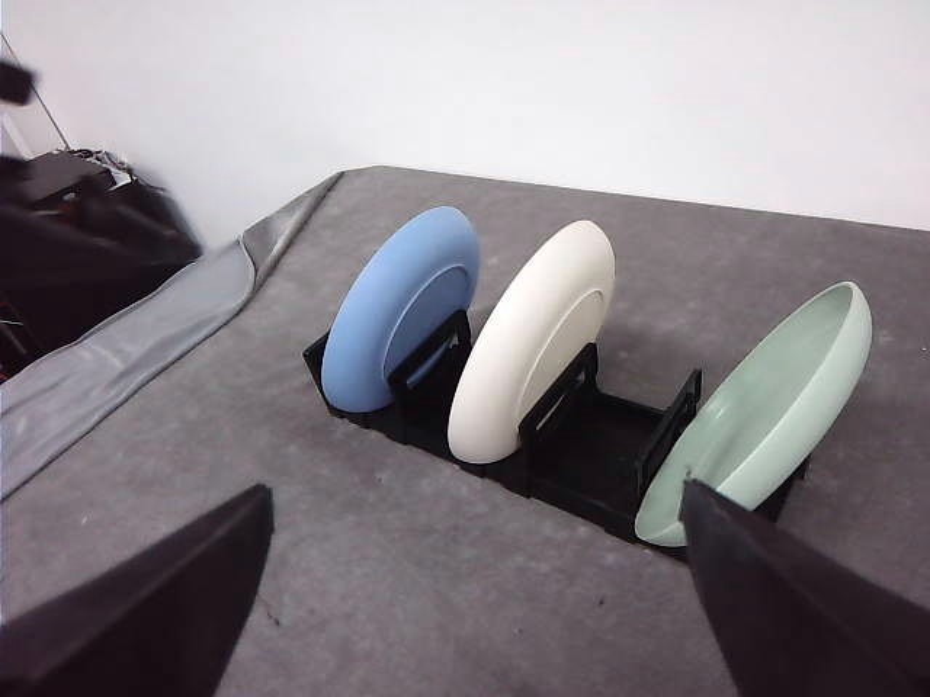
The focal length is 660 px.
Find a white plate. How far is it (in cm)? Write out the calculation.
Location: (536, 340)
Opposite edges: (458, 459), (604, 233)
Size in the image = √((604 - 458)² + (459 - 233)²) = 269 px
Actual size ≈ 19.3 cm
Depth = focal length × actual size / size in the image = 660 × 19.3 / 269 = 47.4 cm
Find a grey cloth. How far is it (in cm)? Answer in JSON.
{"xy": [131, 362], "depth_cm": 78.9}
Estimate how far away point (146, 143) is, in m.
1.618
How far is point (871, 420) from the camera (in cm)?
50.9
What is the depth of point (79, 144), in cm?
186.2
